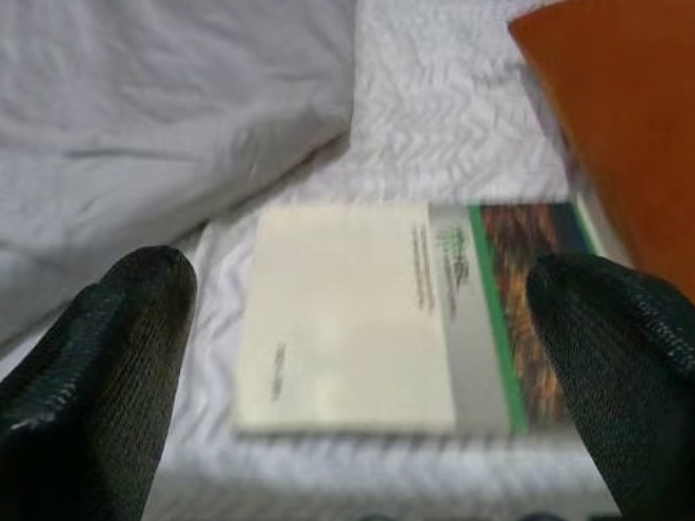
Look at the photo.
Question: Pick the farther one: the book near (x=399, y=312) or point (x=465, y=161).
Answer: Point (x=465, y=161)

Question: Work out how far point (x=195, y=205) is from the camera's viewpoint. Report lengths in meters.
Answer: Around 0.452 m

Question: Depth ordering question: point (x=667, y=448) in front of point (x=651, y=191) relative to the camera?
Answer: Yes

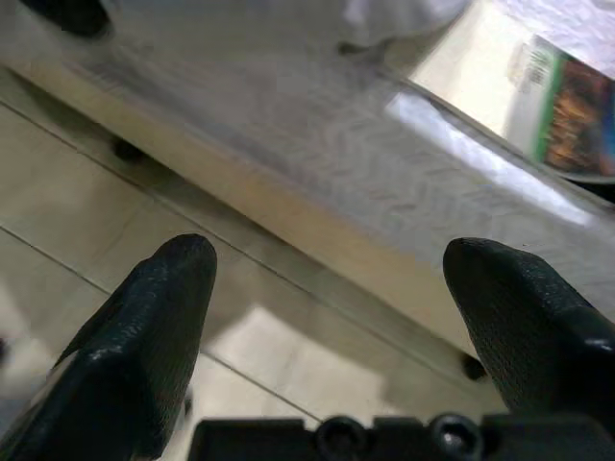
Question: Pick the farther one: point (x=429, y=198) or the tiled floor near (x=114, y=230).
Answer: The tiled floor near (x=114, y=230)

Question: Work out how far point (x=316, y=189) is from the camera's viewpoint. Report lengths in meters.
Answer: Around 0.495 m

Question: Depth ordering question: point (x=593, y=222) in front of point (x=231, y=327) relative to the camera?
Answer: Yes

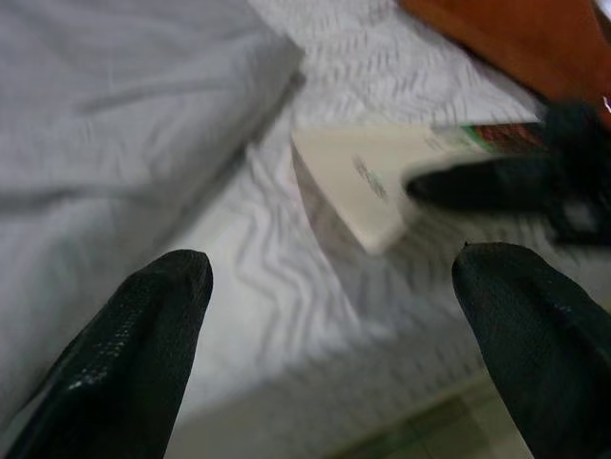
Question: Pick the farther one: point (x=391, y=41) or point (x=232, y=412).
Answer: Point (x=391, y=41)

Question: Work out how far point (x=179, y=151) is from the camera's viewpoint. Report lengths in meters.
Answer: Around 0.277 m

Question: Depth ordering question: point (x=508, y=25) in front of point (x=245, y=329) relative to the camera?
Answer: No

